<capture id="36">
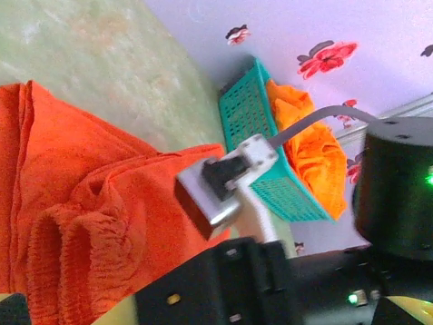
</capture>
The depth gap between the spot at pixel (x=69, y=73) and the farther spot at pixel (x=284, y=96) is 323mm.
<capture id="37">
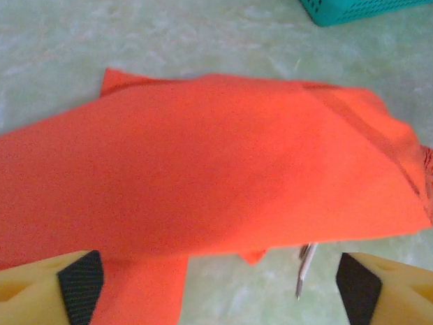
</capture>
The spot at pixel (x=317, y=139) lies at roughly 230mm from the camera.
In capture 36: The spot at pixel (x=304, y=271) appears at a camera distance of 189mm.
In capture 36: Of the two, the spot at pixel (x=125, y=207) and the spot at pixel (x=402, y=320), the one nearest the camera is the spot at pixel (x=402, y=320).
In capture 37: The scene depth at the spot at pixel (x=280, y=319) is 247mm.
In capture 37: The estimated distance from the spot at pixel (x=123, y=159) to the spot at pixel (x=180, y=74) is 140mm.
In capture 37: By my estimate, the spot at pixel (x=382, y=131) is 254mm from the camera.
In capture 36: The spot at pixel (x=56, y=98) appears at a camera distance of 284mm.
